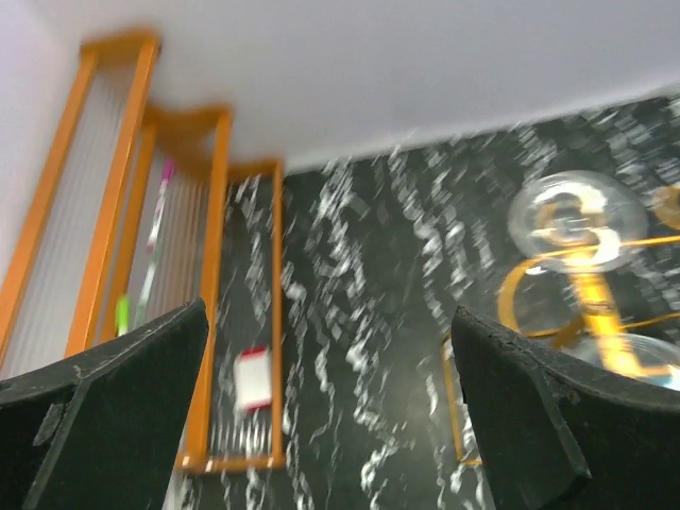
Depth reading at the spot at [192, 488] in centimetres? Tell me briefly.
About 54.3 cm from the camera.
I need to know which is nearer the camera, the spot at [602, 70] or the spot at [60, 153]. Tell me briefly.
Pretty sure it's the spot at [60, 153].
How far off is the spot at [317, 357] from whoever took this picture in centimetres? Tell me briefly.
It's 59.0 cm away.
